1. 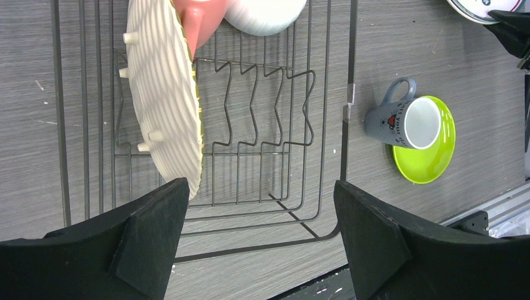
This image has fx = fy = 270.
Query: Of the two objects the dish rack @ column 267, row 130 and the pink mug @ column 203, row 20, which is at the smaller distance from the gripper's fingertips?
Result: the pink mug
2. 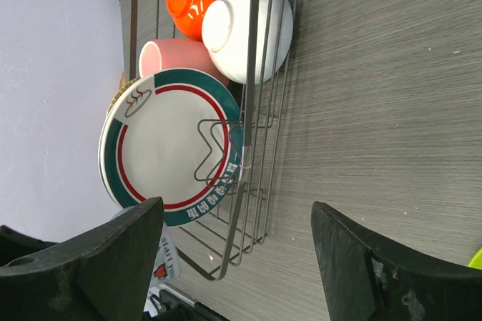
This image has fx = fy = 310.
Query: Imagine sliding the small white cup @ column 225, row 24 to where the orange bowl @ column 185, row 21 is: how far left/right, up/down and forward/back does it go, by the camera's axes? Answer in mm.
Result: left 59 millimetres / up 46 millimetres / forward 86 millimetres
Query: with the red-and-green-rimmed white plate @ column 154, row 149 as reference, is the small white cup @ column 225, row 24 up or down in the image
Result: up
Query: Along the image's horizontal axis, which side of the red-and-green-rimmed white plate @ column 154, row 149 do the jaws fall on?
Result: right
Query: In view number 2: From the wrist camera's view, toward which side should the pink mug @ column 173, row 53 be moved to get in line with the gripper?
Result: right
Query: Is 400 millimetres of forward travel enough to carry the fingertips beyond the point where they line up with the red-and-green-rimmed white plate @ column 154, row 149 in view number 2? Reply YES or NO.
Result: YES
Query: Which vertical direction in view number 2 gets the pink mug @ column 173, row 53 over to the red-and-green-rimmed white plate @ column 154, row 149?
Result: down
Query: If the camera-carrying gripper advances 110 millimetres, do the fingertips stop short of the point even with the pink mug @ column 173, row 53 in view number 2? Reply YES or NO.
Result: YES
